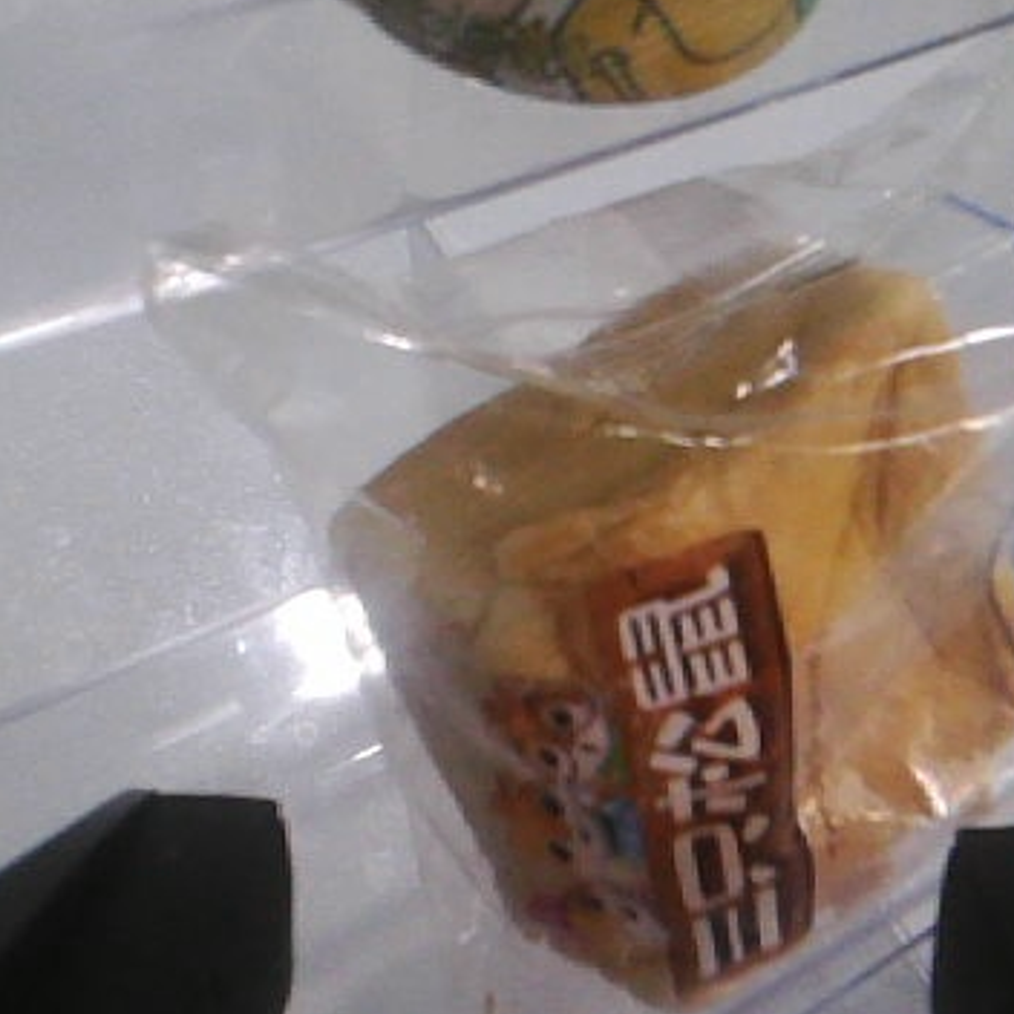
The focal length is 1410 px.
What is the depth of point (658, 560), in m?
0.14
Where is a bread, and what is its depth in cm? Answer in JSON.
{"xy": [689, 609], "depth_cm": 13.7}
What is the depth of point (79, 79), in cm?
39.1
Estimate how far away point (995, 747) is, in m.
0.19
